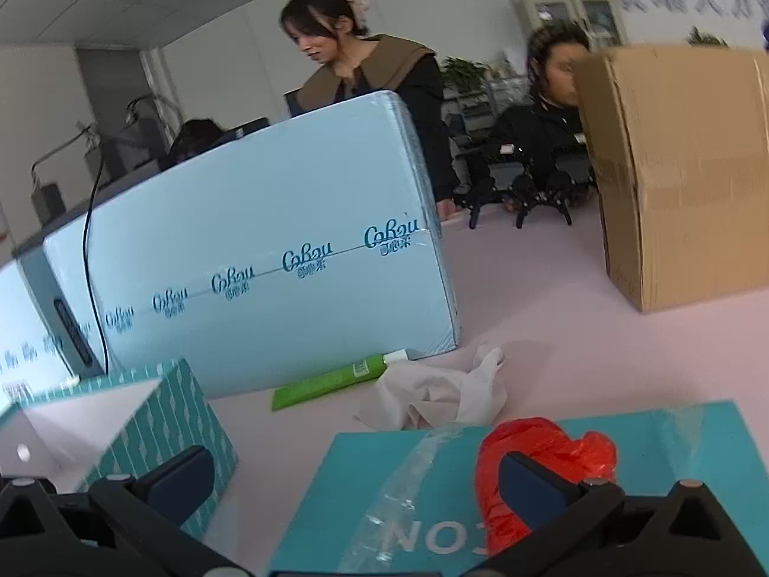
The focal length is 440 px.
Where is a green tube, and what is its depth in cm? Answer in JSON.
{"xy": [302, 391], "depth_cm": 46.4}
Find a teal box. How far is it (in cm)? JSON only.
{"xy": [704, 442], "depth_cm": 20.5}
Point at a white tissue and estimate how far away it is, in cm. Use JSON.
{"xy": [414, 394], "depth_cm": 38.6}
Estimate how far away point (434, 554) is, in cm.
21.9
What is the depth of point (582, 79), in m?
0.36
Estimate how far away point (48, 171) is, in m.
2.19
